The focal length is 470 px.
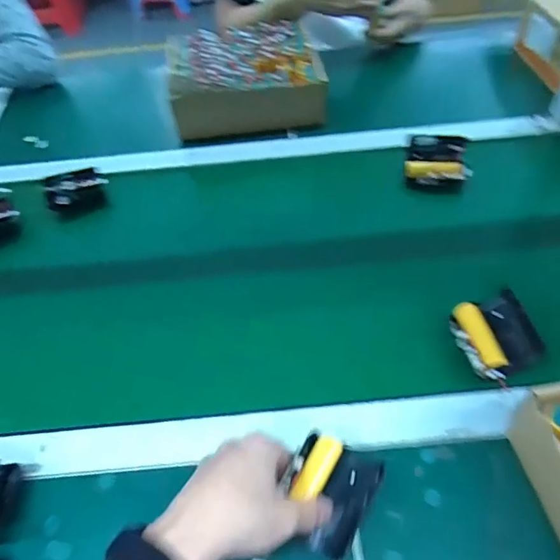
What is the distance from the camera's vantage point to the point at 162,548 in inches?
10.22

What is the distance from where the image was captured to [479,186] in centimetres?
86.1

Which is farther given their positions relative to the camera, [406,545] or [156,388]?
[156,388]

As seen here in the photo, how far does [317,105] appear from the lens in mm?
719

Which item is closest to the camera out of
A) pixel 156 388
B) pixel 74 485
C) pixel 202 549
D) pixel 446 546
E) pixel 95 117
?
pixel 202 549

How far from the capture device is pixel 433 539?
0.371 metres

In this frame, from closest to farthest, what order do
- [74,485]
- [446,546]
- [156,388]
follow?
[446,546] → [74,485] → [156,388]

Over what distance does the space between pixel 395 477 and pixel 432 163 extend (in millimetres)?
416

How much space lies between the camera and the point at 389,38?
0.882 meters

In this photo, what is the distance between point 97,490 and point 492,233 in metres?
0.807

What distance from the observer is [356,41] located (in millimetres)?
898

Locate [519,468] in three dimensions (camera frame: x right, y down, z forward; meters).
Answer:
(0.201, 0.158, 0.395)

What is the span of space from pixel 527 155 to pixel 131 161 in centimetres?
65.0

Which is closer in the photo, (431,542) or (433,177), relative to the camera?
(431,542)

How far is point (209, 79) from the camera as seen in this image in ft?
2.344

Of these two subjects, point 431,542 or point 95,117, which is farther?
point 95,117

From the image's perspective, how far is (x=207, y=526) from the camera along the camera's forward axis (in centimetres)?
26.8

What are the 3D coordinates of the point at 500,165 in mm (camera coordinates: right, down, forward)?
(386, -201, 824)

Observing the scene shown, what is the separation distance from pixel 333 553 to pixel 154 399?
1.808ft

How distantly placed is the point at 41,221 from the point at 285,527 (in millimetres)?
524

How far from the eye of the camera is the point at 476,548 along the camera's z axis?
36.4 centimetres

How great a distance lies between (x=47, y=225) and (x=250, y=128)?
33.1 cm

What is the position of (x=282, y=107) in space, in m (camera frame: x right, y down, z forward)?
(0.004, -0.263, 0.718)
